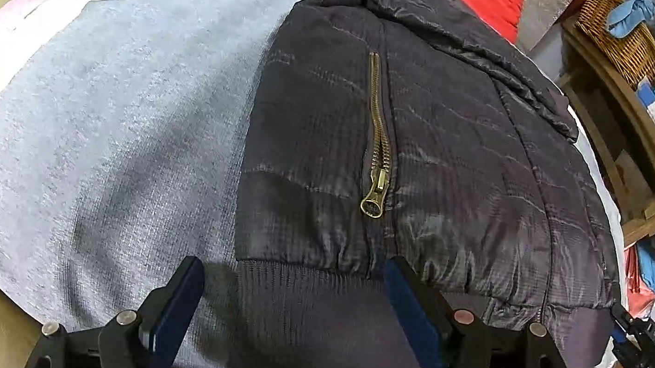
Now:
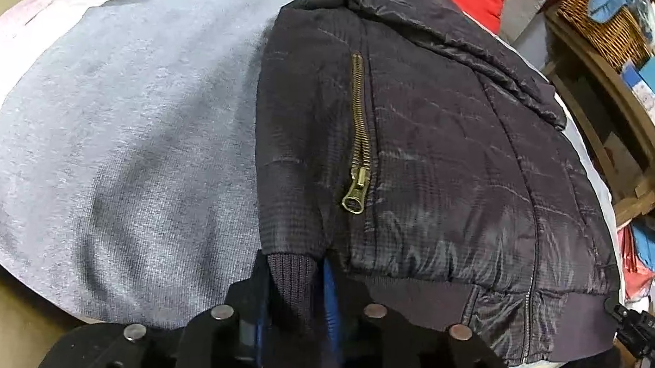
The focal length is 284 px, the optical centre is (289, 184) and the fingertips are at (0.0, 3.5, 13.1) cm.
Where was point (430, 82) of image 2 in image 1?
[448, 87]
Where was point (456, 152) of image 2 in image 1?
[474, 160]
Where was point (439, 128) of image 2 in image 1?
[457, 134]
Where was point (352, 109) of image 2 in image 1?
[370, 109]
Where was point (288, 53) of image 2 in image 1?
[294, 57]
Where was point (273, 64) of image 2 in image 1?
[280, 65]
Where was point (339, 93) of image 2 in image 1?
[356, 93]
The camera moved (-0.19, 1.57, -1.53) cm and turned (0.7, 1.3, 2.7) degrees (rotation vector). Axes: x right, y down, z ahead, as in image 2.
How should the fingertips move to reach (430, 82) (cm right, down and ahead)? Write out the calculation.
Same point in image 1: (448, 87)
Lens distortion: too large to triangulate
Depth: about 21.3 cm
Right of the camera: about 12.3 cm
Down from the camera: about -8.9 cm
Offset = (right, down, depth) - fingertips = (12.3, -8.9, 21.3) - (0.0, 3.5, 13.1) = (12.3, -12.4, 8.2) cm
Would closing now pinch that exact spot? no
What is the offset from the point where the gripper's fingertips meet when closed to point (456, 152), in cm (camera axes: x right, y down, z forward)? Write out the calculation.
Same point in image 1: (474, 160)
Lens distortion: too large to triangulate
Depth: about 17.7 cm
Right of the camera: about 12.0 cm
Down from the camera: about -2.3 cm
Offset = (right, down, depth) - fingertips = (12.0, -2.3, 17.7) - (0.0, 3.5, 13.1) = (12.0, -5.8, 4.6) cm
Would closing now pinch that exact spot? no
